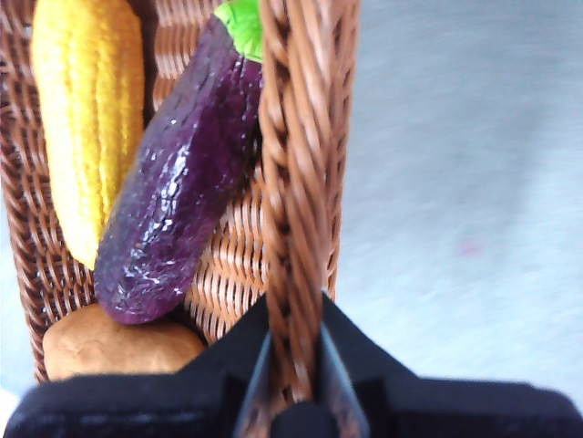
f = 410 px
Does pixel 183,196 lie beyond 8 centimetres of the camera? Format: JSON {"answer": true}
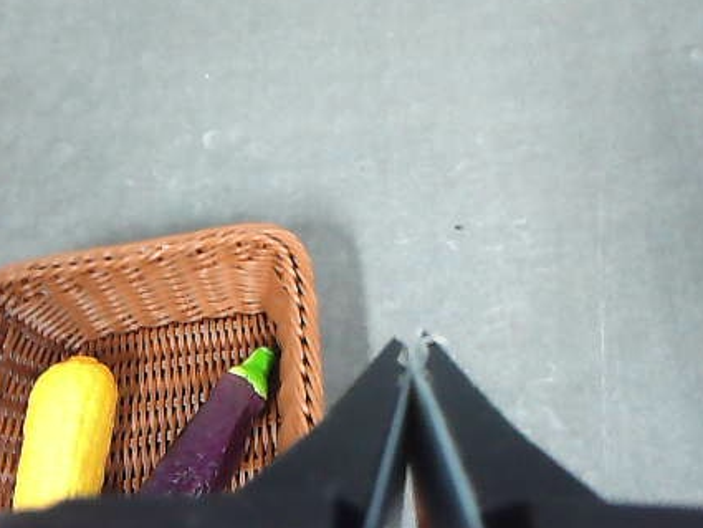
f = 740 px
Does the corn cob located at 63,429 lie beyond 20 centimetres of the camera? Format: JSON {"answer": true}
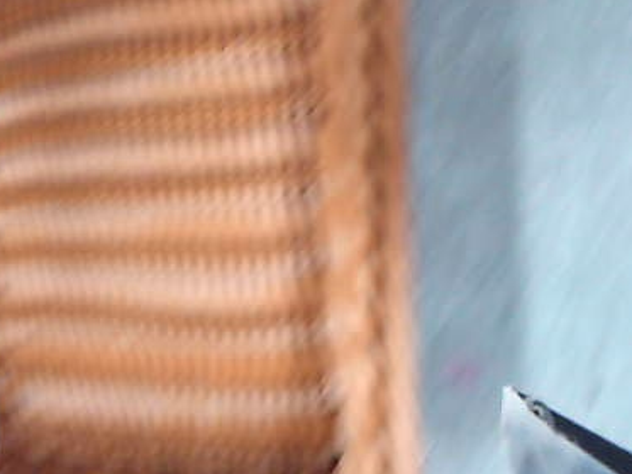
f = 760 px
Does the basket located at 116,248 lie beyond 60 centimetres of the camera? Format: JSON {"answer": false}
